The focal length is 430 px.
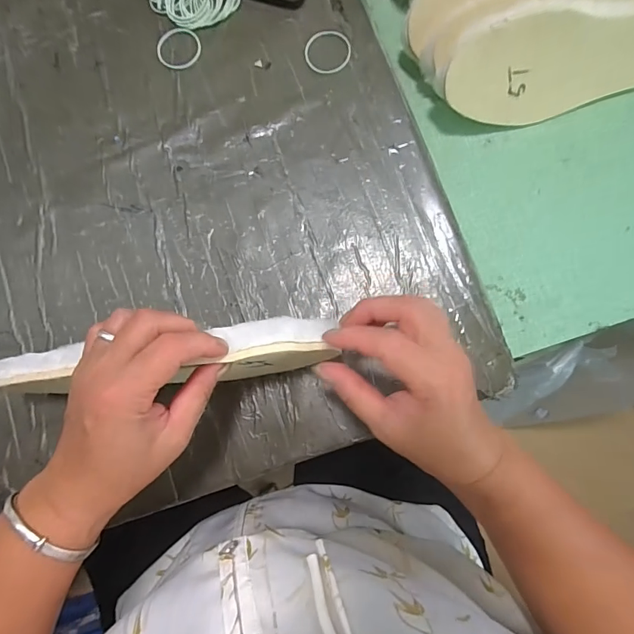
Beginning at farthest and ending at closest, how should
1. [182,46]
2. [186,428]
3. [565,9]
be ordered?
[182,46]
[565,9]
[186,428]

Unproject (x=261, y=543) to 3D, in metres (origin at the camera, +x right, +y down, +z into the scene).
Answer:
(-0.033, 0.137, 0.259)

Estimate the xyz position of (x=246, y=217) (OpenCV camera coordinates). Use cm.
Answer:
(-6.3, -8.9, 38.2)

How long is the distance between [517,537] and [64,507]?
274 millimetres

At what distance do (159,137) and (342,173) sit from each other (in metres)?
0.17

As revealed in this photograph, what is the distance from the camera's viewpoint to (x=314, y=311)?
367 mm

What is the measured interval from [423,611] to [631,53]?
48.8cm

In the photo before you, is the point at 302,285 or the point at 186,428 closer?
the point at 186,428

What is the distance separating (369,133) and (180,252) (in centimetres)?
19.9

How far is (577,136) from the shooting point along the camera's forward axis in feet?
1.39

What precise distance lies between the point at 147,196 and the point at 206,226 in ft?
0.20

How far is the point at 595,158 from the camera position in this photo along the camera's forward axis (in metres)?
0.42

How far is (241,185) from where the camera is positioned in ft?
1.27

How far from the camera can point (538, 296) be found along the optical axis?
1.327 feet

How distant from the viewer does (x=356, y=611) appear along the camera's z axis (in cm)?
21.0

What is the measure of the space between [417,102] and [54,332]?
41.0 cm

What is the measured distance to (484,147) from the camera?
0.42 m

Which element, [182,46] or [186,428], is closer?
[186,428]

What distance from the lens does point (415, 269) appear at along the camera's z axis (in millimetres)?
365

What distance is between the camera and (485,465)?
27.1 cm

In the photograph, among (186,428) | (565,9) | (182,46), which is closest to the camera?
(186,428)

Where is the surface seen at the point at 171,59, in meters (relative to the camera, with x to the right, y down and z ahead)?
(-0.138, -0.245, 0.406)
